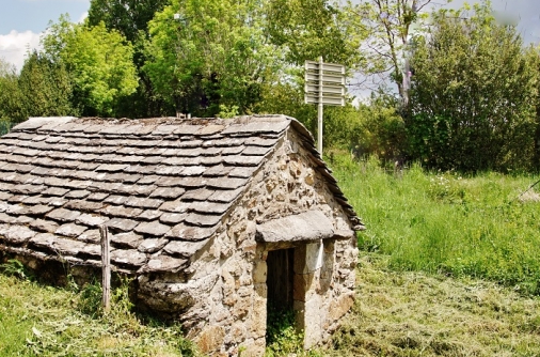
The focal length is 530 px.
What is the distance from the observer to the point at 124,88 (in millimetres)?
35855

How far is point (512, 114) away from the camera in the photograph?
1836 cm

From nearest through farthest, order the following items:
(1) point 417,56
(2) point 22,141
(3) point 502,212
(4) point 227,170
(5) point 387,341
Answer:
(4) point 227,170 → (5) point 387,341 → (2) point 22,141 → (3) point 502,212 → (1) point 417,56

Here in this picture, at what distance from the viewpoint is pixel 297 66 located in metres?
21.4

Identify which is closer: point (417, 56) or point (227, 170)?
point (227, 170)

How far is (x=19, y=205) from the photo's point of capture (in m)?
7.04

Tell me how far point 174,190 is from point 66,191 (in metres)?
1.75

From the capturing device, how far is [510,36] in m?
19.1

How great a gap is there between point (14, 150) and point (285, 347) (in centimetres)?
539

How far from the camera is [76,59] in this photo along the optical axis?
111 ft

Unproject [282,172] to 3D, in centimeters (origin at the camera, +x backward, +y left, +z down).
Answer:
(-673, -15, -8)

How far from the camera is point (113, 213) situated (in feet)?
20.3

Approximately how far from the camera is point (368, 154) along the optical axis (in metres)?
20.3

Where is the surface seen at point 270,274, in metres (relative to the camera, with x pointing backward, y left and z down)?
(-8.01, 0.00, 1.43)

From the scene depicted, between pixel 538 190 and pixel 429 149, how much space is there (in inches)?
230

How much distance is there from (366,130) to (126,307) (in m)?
16.7

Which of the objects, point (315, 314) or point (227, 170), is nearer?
point (227, 170)

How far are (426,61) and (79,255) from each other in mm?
16186

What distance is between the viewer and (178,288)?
17.2 ft

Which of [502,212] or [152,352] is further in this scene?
[502,212]

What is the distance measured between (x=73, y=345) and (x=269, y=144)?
10.0 ft

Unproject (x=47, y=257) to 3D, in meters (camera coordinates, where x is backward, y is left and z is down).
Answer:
(-5.98, 2.53, 0.89)

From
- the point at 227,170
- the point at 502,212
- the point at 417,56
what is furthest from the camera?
the point at 417,56
